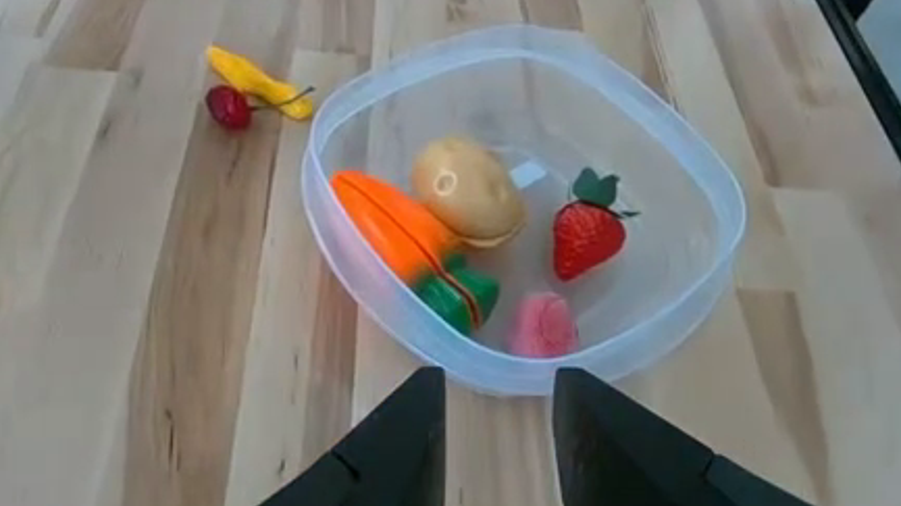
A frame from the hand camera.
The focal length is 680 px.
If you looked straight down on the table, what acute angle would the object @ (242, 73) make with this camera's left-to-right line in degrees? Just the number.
24
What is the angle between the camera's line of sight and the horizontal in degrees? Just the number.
54
